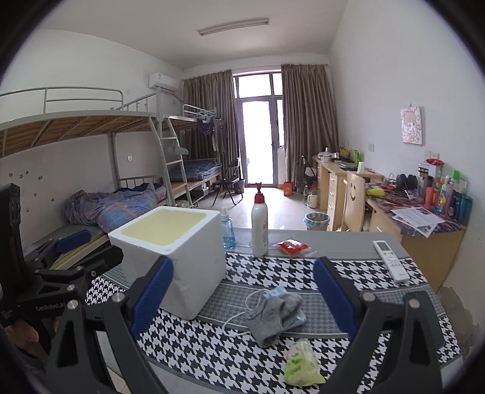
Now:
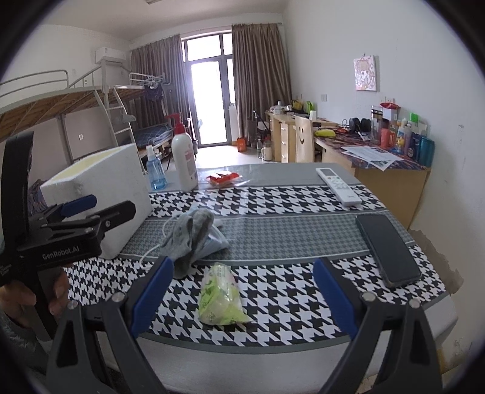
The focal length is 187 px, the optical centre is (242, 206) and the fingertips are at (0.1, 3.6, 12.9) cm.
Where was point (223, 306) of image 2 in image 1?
[310, 374]
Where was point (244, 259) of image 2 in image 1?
[318, 333]
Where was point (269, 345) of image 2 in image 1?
out of view
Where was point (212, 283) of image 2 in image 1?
[299, 355]
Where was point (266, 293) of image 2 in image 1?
[334, 360]
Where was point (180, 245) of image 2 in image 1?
[271, 323]
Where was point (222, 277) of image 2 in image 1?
[307, 351]
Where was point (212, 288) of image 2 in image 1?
[300, 360]
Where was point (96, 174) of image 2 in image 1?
[189, 248]
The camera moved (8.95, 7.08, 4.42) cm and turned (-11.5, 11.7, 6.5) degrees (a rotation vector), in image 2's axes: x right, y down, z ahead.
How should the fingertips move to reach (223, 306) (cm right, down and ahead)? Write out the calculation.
In image 1: (310, 374)
Lens distortion: too large to triangulate
Depth by eye ≈ 15.9 cm
Right of the camera ≈ -1.9 cm
Down from the camera ≈ 9.5 cm
From the fingertips = (right, down, depth) − fingertips = (-1.9, 9.5, 15.9) − (0.1, 3.6, 12.9) = (-2.0, 5.9, 3.0) cm
Between the fingers? no
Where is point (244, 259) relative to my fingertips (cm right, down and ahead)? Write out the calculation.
In image 1: (318, 333)
Lens distortion: too large to triangulate
Depth by eye ≈ 25.3 cm
Right of the camera ≈ 0.3 cm
Down from the camera ≈ 7.4 cm
From the fingertips = (right, down, depth) − fingertips = (0.3, 7.4, 25.3) − (0.1, 3.6, 12.9) = (0.2, 3.8, 12.4) cm
Between the fingers? no
